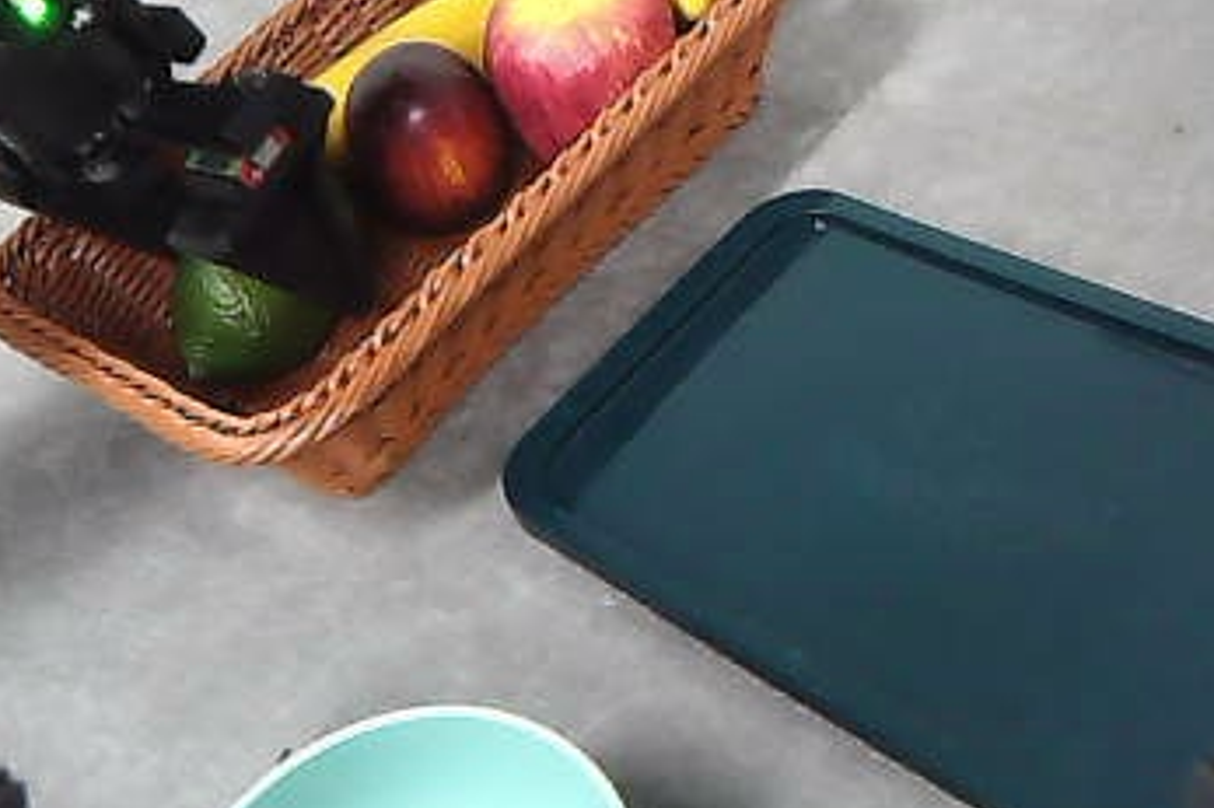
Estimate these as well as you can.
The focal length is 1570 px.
The real width of the avocado at x=246, y=327 is roughly 4.7 centimeters.
As the crow flies, the dark tray at x=1033, y=526 to the avocado at x=246, y=327 is 26.5 centimeters.
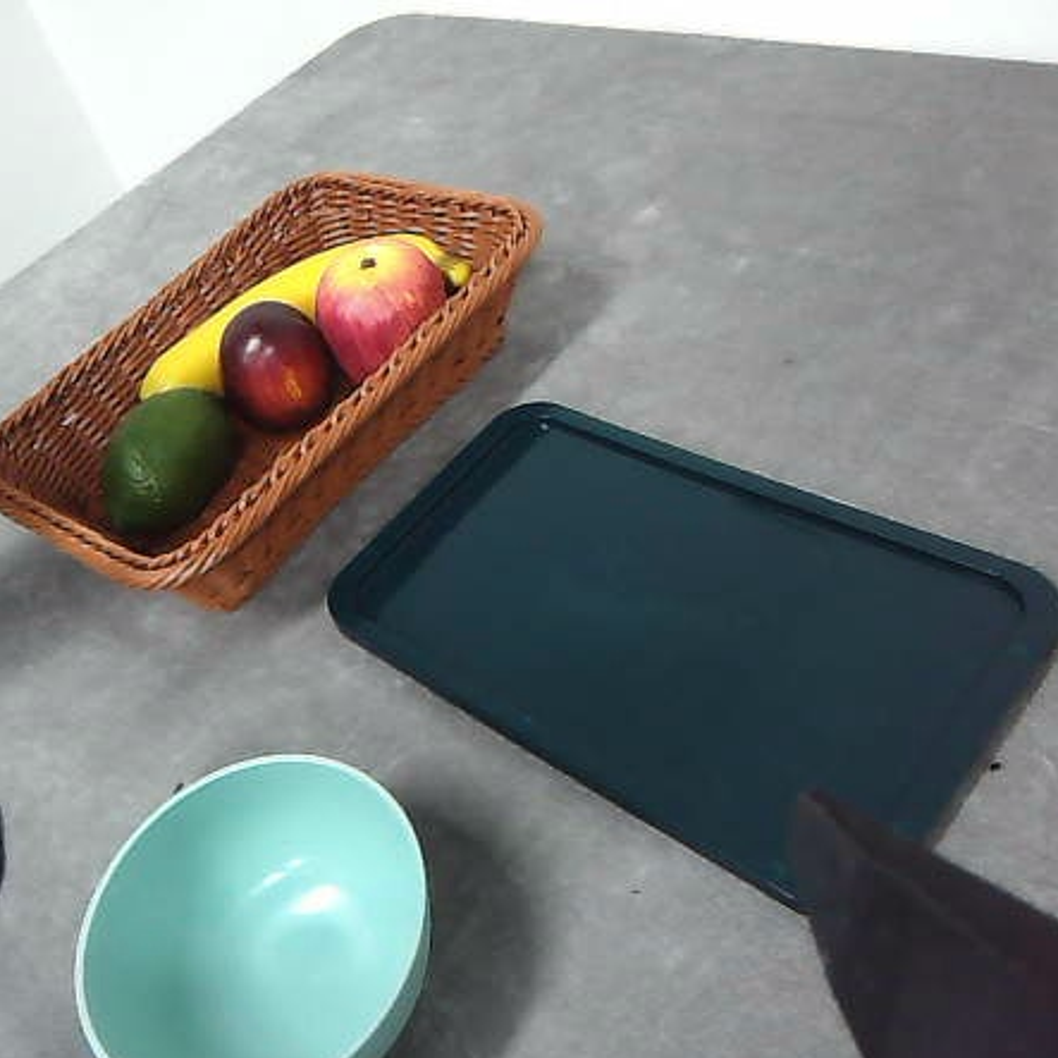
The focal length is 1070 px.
As the crow flies, the pale teal ceramic bowl at x=256, y=937 to the grey table at x=760, y=216 is 47.4 centimeters.
